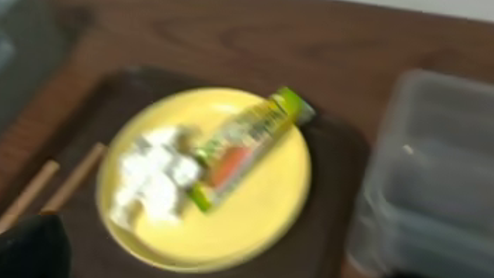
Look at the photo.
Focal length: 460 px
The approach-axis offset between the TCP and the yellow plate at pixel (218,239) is 0.215m.
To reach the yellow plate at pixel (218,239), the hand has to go left.
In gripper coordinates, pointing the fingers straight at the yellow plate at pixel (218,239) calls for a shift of 0.055m left and 0.201m down.
